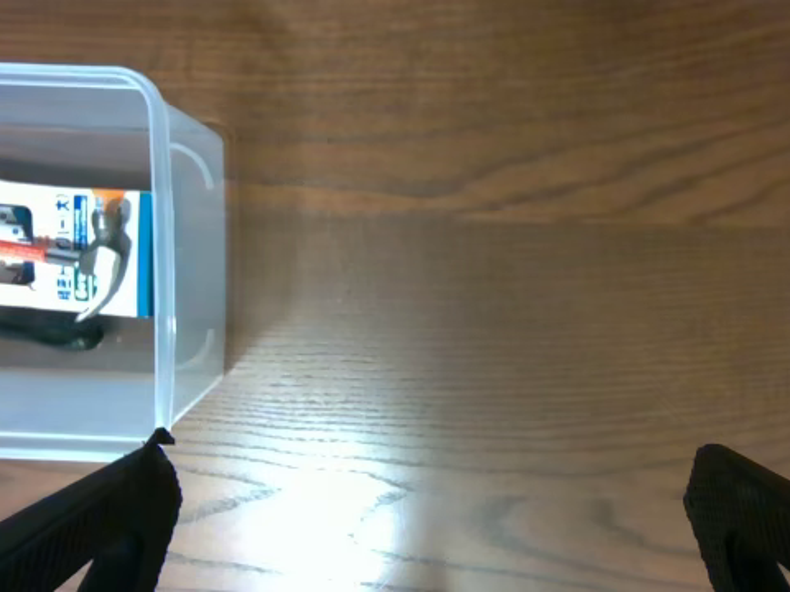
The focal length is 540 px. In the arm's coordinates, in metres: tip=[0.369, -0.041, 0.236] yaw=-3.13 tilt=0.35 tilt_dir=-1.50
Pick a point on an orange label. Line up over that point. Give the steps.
Orange label: at (7, 249)
Spot straight below the gripper: (439, 317)
Offset right in the image ≈ -0.257 m
Offset up in the image ≈ 0.043 m
Image right, in the arm's axes = (cos(yaw), sin(yaw)) = (cos(-3.13), sin(-3.13)) = (-1.000, -0.012)
Image up, in the arm's axes = (-sin(yaw), cos(yaw)) = (0.012, -1.000)
Move = offset right · image right + offset up · image up = -0.257 · (-1.000, -0.012) + 0.043 · (0.012, -1.000) = (0.258, -0.040) m
New position = tip + move = (0.369, -0.041) + (0.258, -0.040) = (0.627, -0.081) m
Length of the move = √(0.258² + (-0.040)²) = 0.261 m
Lined up before the move (within 0.02 m)? 0.261 ≥ 0.02, so no
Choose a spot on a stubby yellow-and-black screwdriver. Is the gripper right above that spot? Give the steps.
Stubby yellow-and-black screwdriver: at (68, 336)
Spot straight below the gripper: (439, 317)
Offset right in the image ≈ -0.235 m
Offset up in the image ≈ -0.012 m
Image right, in the arm's axes = (cos(yaw), sin(yaw)) = (cos(-3.13), sin(-3.13)) = (-1.000, -0.012)
Image up, in the arm's axes = (-sin(yaw), cos(yaw)) = (0.012, -1.000)
Move = offset right · image right + offset up · image up = -0.235 · (-1.000, -0.012) + (-0.012) · (0.012, -1.000) = (0.235, 0.015) m
New position = tip + move = (0.369, -0.041) + (0.235, 0.015) = (0.604, -0.026) m
Length of the move = √(0.235² + 0.015²) = 0.235 m
Lined up (within 0.02 m)? 0.235 ≥ 0.02, so no
